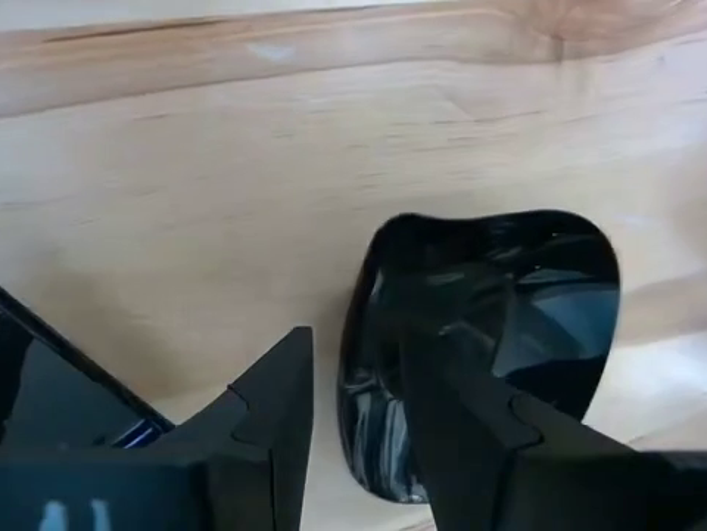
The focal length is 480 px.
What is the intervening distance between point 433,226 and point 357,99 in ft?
0.114

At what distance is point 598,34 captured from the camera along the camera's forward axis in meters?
0.131

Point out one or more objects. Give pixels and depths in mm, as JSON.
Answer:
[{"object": "rounded plate", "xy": [494, 325], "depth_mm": 122}]

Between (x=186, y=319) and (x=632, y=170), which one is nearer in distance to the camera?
(x=186, y=319)

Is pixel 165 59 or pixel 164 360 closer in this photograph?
pixel 165 59

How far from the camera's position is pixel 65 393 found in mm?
105

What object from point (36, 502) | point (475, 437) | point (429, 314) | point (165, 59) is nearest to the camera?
point (36, 502)

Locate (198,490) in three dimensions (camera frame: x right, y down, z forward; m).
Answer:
(-0.011, 0.016, 0.034)

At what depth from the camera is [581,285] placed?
130mm

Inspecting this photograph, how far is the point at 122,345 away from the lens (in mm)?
116

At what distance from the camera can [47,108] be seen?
89 millimetres

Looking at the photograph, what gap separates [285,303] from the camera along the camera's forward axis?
0.129m

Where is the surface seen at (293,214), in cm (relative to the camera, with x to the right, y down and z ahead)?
(-1.5, -1.3, 11.9)

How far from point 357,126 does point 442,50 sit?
2.7 centimetres

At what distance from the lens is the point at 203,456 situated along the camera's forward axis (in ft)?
0.109

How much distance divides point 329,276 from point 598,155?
0.295 ft

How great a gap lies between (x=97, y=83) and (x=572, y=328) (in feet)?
0.424

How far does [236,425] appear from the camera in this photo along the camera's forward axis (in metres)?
0.060
